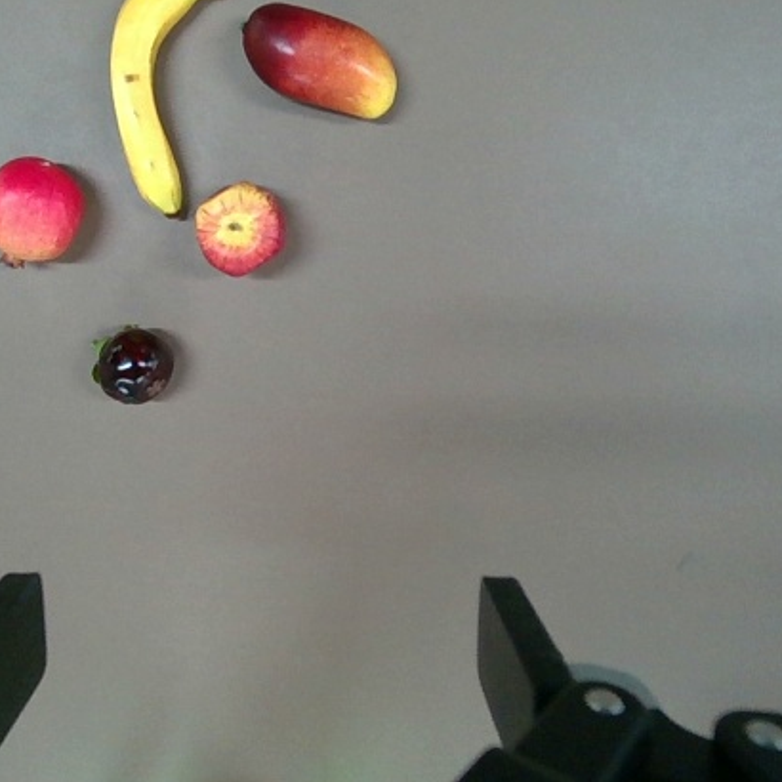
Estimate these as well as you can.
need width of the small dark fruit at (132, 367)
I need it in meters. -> roughly 0.060 meters
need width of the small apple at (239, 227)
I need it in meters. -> roughly 0.066 meters
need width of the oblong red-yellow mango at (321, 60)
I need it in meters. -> roughly 0.063 meters
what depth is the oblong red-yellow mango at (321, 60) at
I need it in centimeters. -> roughly 53.3 centimeters
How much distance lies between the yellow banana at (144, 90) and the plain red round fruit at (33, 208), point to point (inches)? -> roughly 4.8 inches
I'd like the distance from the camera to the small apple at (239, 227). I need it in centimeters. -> roughly 54.4 centimeters
